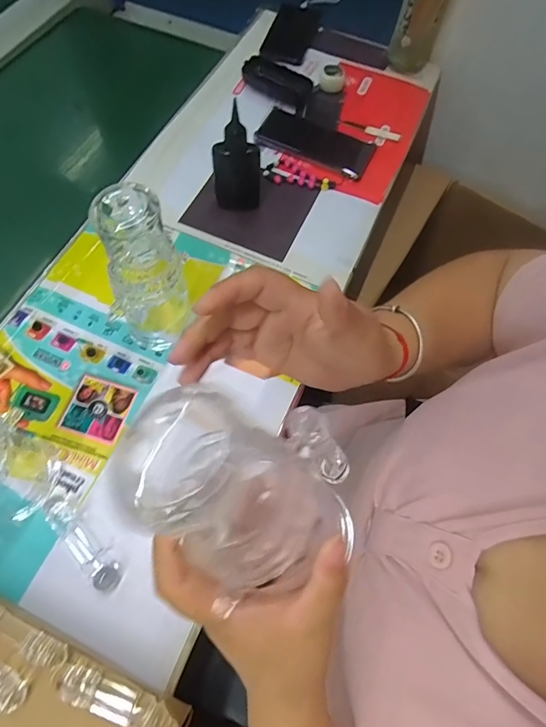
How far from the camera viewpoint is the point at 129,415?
16.85 inches

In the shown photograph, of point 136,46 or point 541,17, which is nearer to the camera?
point 541,17

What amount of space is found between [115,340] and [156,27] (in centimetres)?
74.9

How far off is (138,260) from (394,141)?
0.467 m

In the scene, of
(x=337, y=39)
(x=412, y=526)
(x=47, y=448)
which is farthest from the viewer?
(x=337, y=39)

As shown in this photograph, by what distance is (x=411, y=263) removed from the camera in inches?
36.87

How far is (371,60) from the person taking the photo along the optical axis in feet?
2.277

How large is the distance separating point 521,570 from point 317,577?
0.358 ft

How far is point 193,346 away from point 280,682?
19.1 cm

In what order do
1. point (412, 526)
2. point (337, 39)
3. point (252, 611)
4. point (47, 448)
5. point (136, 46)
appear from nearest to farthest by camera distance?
point (252, 611), point (412, 526), point (47, 448), point (337, 39), point (136, 46)

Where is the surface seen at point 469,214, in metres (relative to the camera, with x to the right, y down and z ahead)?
(0.379, -0.289, 0.806)

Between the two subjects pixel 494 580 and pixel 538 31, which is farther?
pixel 538 31

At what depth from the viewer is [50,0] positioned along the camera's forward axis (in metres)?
0.751

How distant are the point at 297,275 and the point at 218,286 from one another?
31.0 centimetres

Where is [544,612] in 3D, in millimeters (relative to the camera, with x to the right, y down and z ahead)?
(133, 122, 205)

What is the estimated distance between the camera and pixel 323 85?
658 mm

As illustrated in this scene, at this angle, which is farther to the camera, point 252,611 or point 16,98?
point 16,98

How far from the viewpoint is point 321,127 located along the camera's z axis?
2.067 feet

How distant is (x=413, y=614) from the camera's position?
0.246m

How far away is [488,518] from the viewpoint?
24.1 cm

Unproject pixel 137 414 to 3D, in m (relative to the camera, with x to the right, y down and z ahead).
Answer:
(-0.139, 0.052, 0.429)

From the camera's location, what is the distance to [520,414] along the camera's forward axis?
260mm

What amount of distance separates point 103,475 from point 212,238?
12.22 inches
